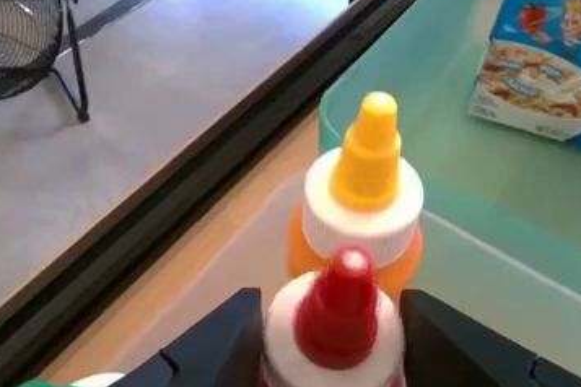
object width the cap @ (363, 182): 1.1 centimeters.
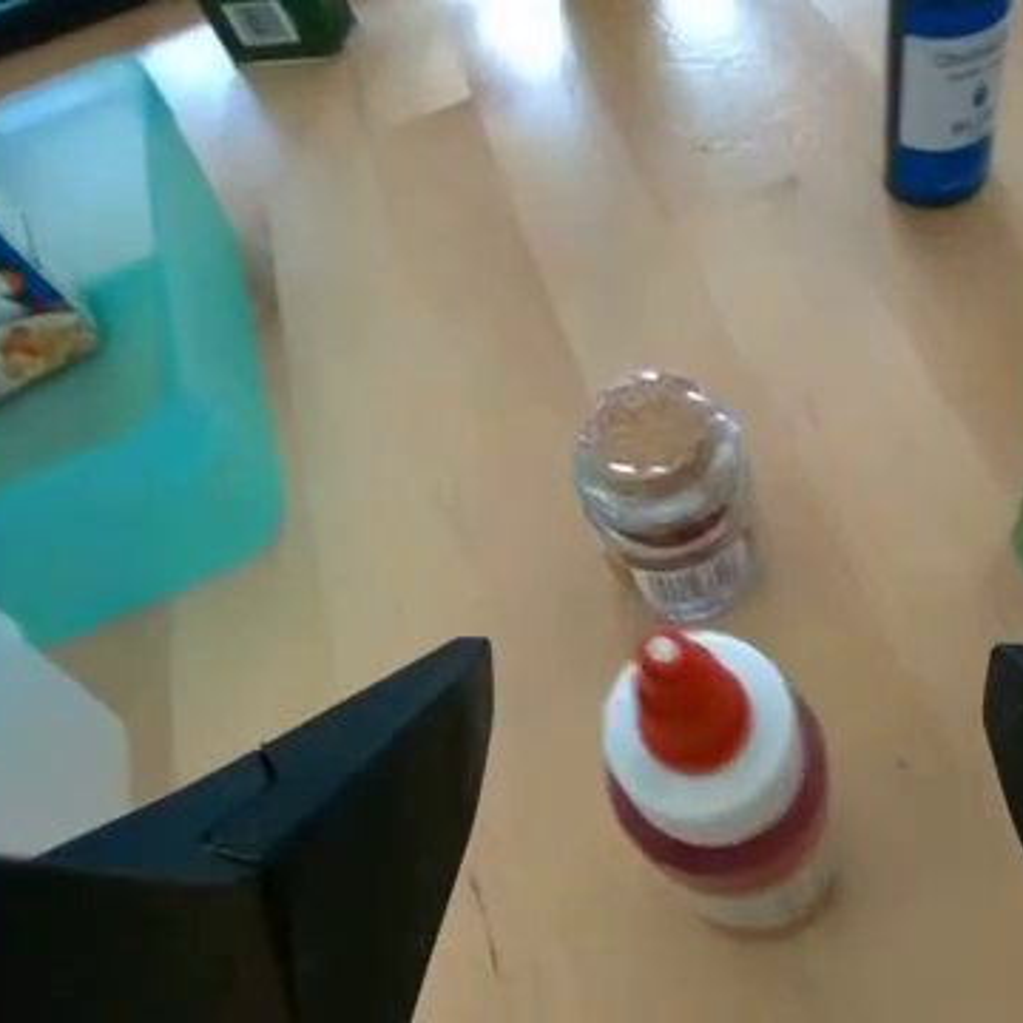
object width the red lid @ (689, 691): 1.4 centimeters.
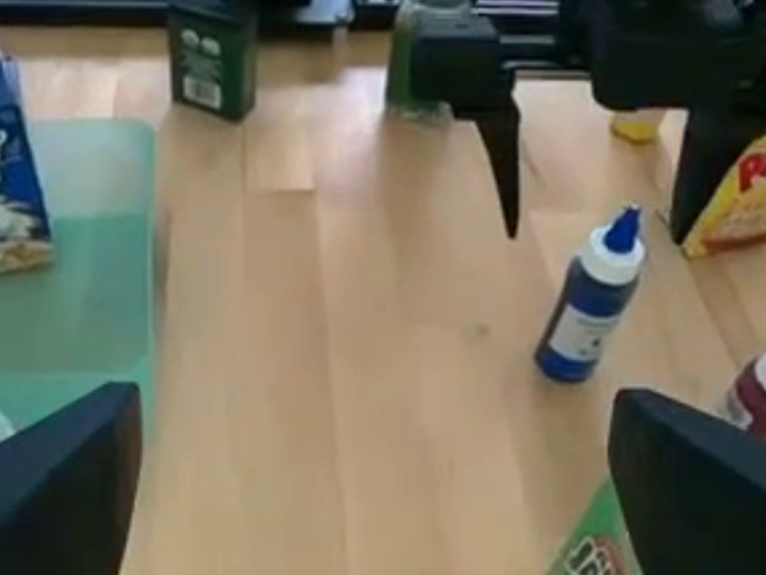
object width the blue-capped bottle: 3.2 centimeters.
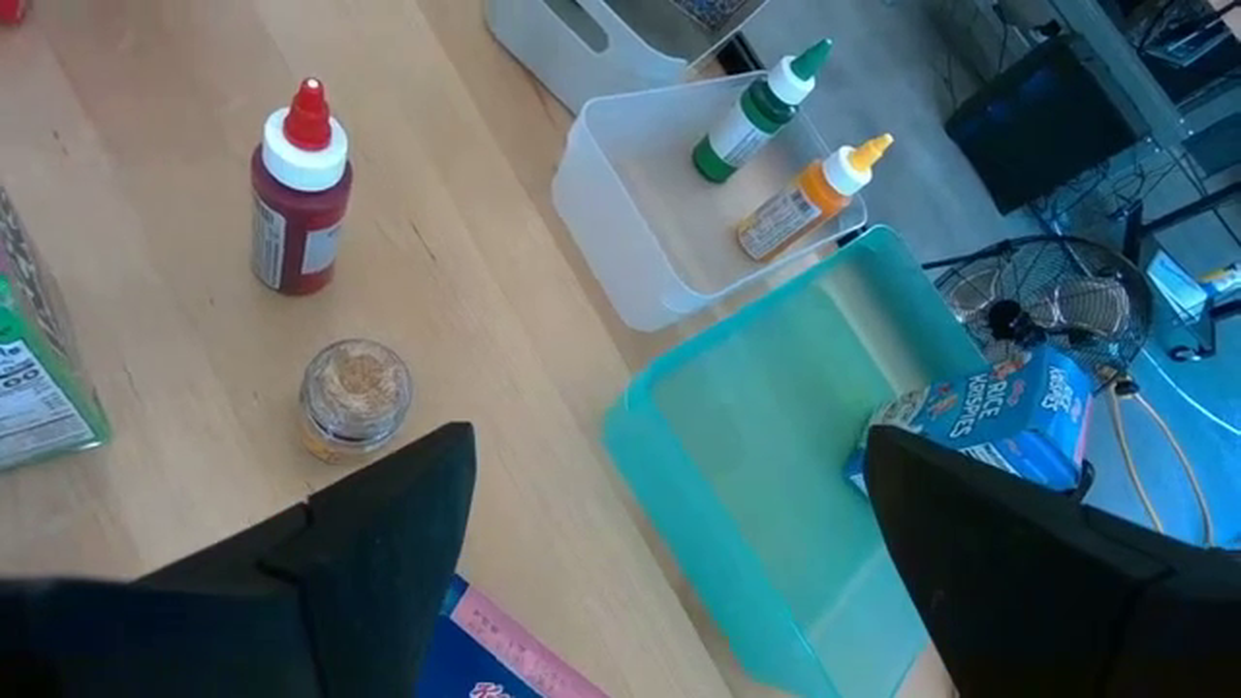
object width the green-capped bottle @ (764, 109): 3.4 centimeters.
